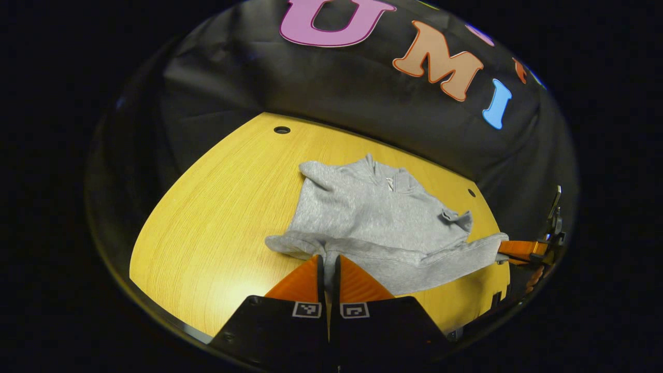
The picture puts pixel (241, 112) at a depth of 463 mm.
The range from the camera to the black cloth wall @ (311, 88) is 400 mm.
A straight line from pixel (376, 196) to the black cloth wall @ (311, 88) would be 390 mm long.
